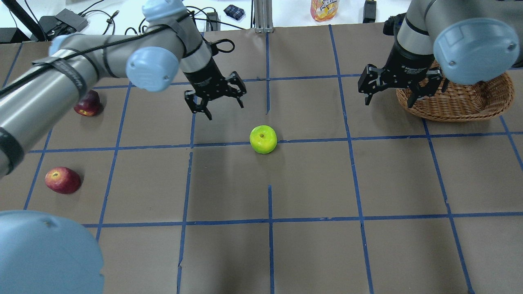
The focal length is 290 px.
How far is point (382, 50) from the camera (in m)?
0.999
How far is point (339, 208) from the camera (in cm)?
79.1
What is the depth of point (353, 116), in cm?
90.6
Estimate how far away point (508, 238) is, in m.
0.741
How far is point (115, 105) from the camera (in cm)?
97.6
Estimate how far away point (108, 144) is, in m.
0.911
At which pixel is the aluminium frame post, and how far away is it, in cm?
(263, 15), 99.5 cm
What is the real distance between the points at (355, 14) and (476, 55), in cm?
99.7
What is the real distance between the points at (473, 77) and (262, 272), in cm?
61.2
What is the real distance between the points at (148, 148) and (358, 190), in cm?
64.9
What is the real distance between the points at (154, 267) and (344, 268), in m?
0.493
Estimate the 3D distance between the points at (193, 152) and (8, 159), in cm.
54.7
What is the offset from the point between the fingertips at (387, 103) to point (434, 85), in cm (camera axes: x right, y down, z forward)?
5.5, -2.2, -8.2
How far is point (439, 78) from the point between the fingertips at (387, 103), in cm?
11.8
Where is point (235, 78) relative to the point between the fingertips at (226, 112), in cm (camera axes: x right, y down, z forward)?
3.1, -6.9, -9.4
